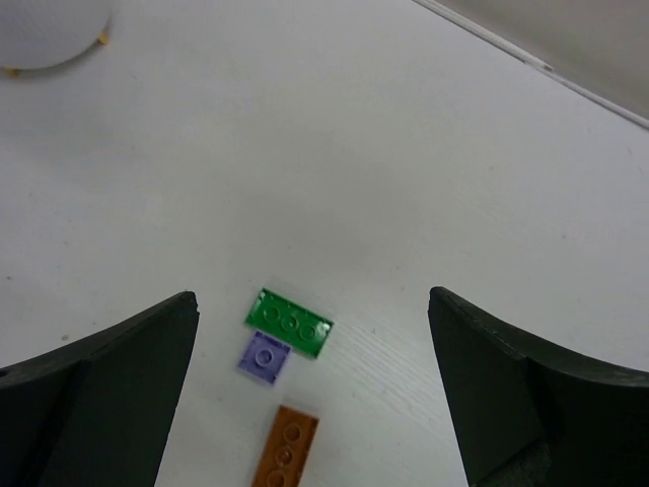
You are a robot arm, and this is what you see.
Compared with the jaws, the greyish-purple lego at column 265, row 357 is further to the left in the image.
The gripper backs away from the green lego at column 278, row 317 by moving to the right.
